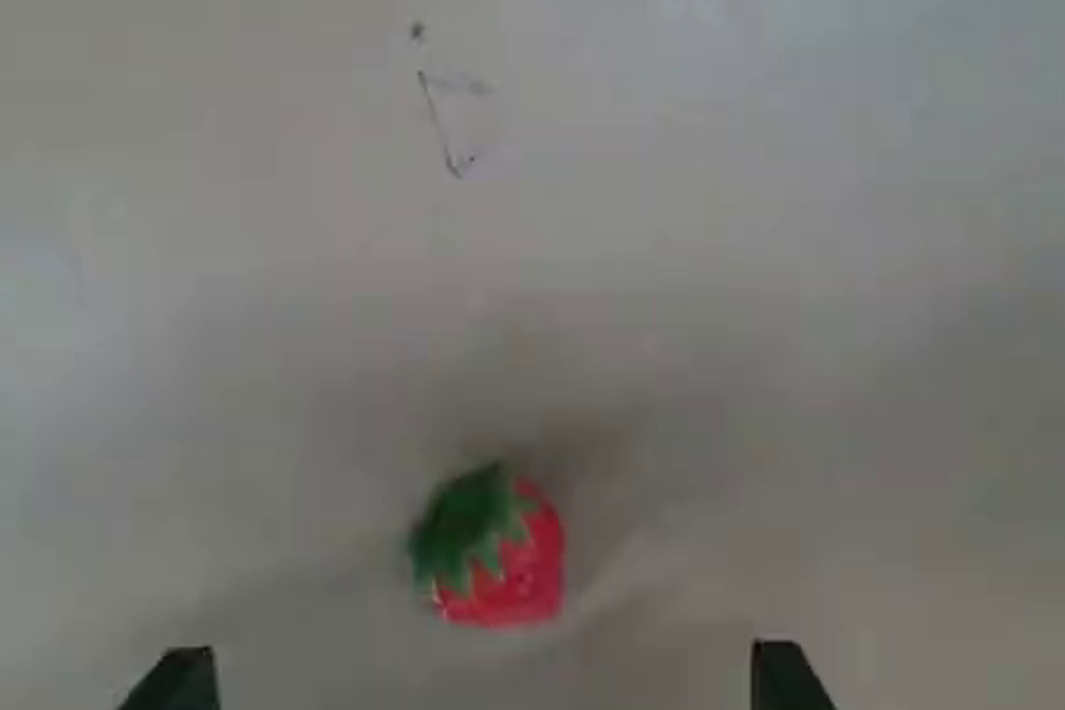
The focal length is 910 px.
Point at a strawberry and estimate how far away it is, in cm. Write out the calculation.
Pixel: (489, 538)
Edges: (472, 472), (502, 623)
Apparent size = sqrt((502 - 472)^2 + (623 - 472)^2) = 154 px
True size: about 3.2 cm
Distance from the camera = focal length * true size / apparent size = 910 * 3.2 / 154 = 18.9 cm
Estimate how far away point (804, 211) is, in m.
0.19
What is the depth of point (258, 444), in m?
0.20
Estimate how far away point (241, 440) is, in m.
0.20
